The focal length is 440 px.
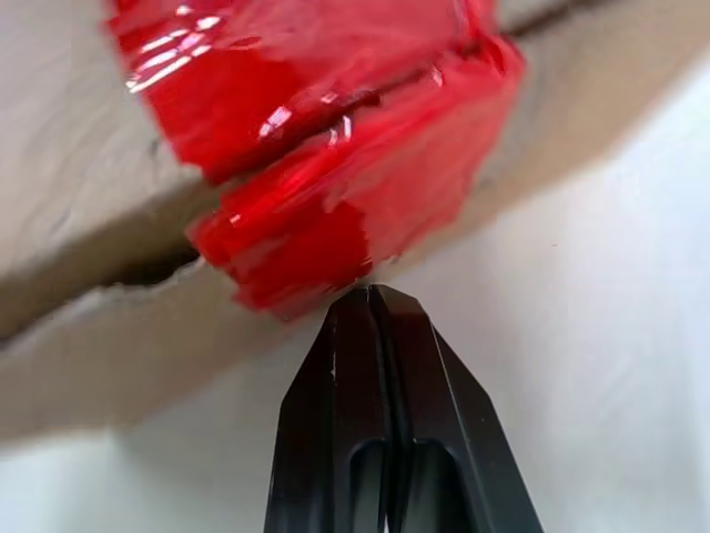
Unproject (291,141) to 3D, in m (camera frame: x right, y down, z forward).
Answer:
(-0.007, -0.015, 0.054)

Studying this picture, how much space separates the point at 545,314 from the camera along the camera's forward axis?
0.099 metres

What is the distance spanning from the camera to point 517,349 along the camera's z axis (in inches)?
3.82

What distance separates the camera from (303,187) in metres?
0.054

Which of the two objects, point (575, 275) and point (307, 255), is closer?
point (307, 255)

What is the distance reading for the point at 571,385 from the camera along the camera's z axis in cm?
9.5

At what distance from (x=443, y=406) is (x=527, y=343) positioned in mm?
45

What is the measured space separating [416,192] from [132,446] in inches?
3.09

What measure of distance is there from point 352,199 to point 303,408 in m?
0.030

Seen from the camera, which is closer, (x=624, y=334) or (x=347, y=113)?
(x=347, y=113)

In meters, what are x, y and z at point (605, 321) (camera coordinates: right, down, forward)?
(0.058, 0.013, 0.098)

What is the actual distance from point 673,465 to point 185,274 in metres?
0.101

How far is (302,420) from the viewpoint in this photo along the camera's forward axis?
6.0 cm

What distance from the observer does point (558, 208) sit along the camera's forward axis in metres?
0.105

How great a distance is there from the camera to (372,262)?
0.083 m

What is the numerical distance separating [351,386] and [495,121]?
1.70 inches

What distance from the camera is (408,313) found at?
0.243 ft

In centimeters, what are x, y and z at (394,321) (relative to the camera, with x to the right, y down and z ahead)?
(0.8, 0.9, 7.2)

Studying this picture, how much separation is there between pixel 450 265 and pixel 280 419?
0.052 metres

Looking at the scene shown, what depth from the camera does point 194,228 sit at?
0.056 meters

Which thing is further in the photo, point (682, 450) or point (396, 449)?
point (682, 450)
